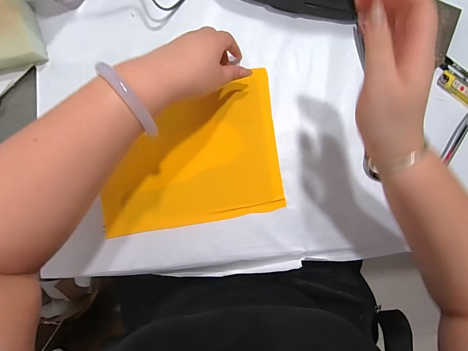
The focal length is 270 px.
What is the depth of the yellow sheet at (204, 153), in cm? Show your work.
Edges: (100, 197), (280, 166)
Physical size ≈ 26.3 cm
Size in pixels = sqrt((280 - 100)^2 + (197 - 166)^2) = 183 px
Distance from the camera = focal length * physical size / size in pixels = 270 * 26.3 / 183 = 38.8 cm
